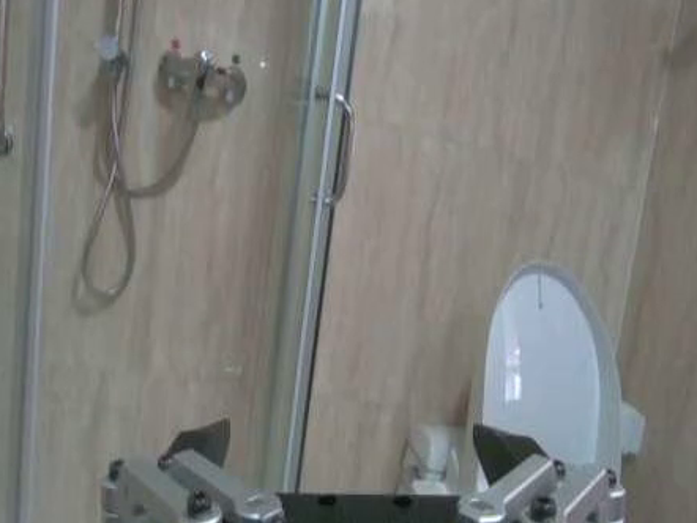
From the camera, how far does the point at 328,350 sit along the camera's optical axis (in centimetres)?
142.9

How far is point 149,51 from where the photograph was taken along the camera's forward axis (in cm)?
123.6

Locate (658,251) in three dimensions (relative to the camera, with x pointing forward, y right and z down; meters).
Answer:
(1.622, 0.959, -0.024)

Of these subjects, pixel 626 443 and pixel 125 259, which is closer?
pixel 125 259

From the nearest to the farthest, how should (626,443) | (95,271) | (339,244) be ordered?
(95,271) < (339,244) < (626,443)

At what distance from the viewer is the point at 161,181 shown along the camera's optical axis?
1269 mm

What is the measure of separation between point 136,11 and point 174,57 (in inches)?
5.08

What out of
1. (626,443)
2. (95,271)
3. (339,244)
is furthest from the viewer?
(626,443)

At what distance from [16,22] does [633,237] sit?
5.716ft

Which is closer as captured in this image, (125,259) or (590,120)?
(125,259)

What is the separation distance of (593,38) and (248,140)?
1064 millimetres

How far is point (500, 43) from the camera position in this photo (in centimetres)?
150.0

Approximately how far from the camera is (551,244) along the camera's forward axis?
160.7cm

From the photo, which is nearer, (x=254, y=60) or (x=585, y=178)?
(x=254, y=60)

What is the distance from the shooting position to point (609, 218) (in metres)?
1.663

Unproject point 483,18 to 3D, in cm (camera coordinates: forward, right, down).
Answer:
(147.6, 38.3, -51.8)

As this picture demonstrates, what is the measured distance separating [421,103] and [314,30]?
0.350m

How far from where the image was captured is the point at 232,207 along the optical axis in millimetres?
1324

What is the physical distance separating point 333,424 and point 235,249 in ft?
1.527

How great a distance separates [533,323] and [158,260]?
0.960 meters

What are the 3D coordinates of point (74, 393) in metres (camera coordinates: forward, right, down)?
(1.255, -0.682, 0.247)

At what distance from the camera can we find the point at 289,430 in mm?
1004

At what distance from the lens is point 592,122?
1.612 meters
